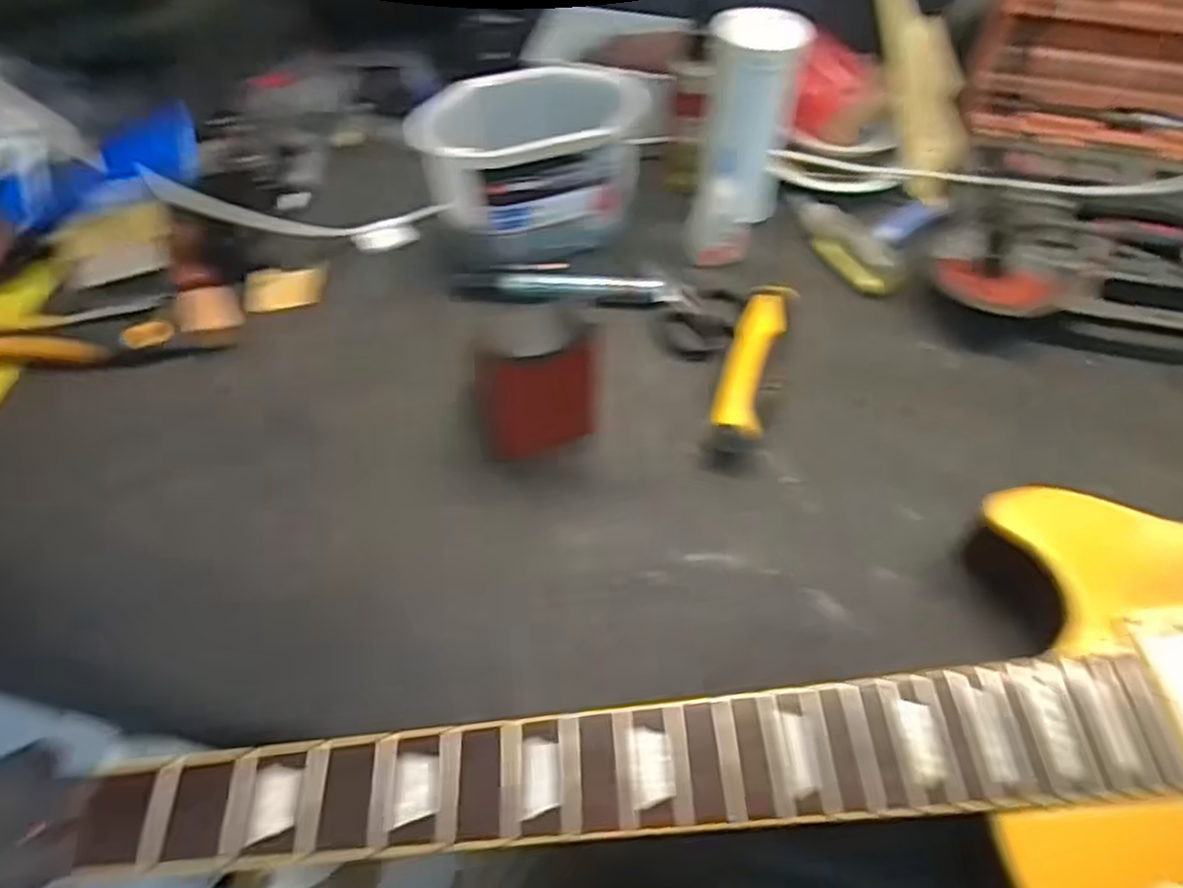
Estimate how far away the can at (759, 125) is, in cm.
52.5
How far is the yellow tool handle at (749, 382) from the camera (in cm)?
47.8
